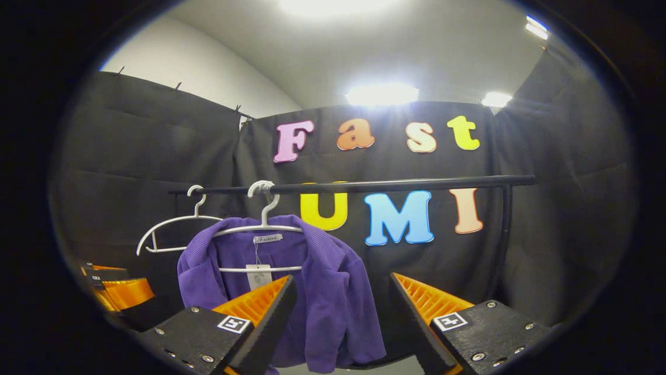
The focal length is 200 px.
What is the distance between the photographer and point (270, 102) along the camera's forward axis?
2.367 metres

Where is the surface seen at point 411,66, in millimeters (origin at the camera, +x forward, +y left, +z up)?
(1880, -1010, 1821)

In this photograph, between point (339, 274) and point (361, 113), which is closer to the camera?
point (339, 274)

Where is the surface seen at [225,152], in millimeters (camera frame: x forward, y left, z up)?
(1258, 813, 303)

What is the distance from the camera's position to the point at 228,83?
1.602 m

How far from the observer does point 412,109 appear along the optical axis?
3.439 ft

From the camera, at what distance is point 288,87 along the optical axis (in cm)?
252.0

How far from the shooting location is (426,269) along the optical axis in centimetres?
80.1

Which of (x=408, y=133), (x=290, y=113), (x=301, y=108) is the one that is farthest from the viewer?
(x=301, y=108)

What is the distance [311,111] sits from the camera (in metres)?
1.247

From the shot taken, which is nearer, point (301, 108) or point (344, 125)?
point (344, 125)

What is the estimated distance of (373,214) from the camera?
964mm

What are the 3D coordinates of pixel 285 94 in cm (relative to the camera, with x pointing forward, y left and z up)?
(265.5, 78.1, 168.4)

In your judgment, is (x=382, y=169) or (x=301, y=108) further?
(x=301, y=108)

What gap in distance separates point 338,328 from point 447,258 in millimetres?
759

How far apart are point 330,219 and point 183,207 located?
102.2cm

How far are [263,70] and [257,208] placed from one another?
2.221m

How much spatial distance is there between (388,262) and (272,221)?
29.83 inches

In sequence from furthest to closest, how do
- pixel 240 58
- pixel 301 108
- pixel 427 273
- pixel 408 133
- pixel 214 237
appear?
pixel 301 108, pixel 240 58, pixel 408 133, pixel 427 273, pixel 214 237

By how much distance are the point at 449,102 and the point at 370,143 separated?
2.184 feet

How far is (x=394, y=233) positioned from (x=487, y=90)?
305.2cm

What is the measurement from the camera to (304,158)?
3.792ft

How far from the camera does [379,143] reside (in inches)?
41.37
